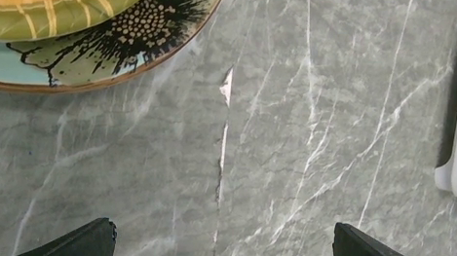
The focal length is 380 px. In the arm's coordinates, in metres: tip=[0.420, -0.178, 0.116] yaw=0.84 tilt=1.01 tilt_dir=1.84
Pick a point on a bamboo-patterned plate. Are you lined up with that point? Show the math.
Bamboo-patterned plate: pixel (99, 55)
Where the gripper would land if it went straight down: (118, 202)
Offset right in the picture: about -0.035 m
Offset up in the picture: about 0.067 m
Picture right, in the arm's axes = (cos(yaw), sin(yaw)) = (cos(0.84), sin(0.84)) = (0.667, 0.745)
Picture up, in the arm's axes = (-sin(yaw), cos(yaw)) = (-0.745, 0.667)
Move = offset right * picture right + offset up * picture up = -0.035 * (0.667, 0.745) + 0.067 * (-0.745, 0.667) = (-0.073, 0.019) m
New position = tip + move = (0.420, -0.178) + (-0.073, 0.019) = (0.347, -0.159) m
Distance to move = sqrt((-0.073)^2 + 0.019^2) = 0.075 m
Lined up (within 0.02 m)? 0.075 >= 0.02, so no
